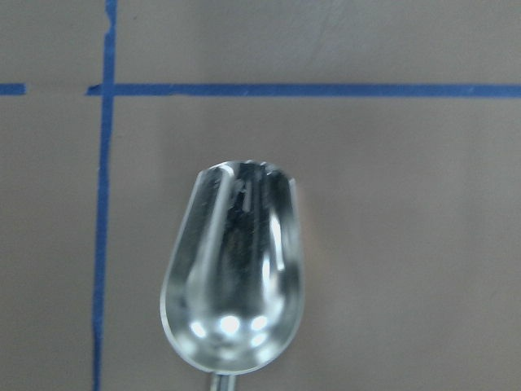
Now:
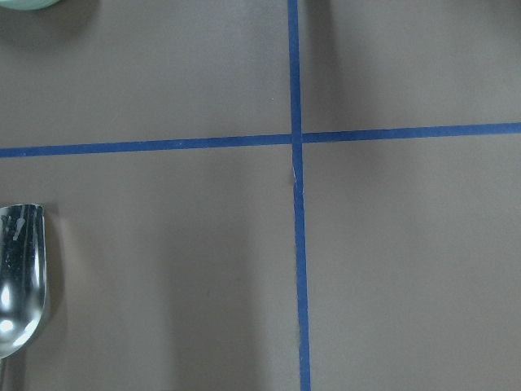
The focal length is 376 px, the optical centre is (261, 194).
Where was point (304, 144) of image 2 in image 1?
out of view
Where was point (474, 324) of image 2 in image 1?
out of view
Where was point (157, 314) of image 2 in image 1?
[421, 315]
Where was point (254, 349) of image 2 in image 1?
out of view
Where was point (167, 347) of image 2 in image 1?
[432, 358]
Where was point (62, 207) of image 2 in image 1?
[293, 169]
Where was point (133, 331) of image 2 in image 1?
[386, 336]
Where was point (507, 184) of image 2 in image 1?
out of view
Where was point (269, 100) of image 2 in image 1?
out of view
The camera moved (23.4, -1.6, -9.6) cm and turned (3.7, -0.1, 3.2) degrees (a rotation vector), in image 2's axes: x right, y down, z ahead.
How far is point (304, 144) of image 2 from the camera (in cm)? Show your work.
Match in image 1: out of view, so can't triangulate
Depth ~ 37.6 cm
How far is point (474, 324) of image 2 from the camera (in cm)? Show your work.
Match in image 1: out of view, so can't triangulate
Depth ~ 35.5 cm
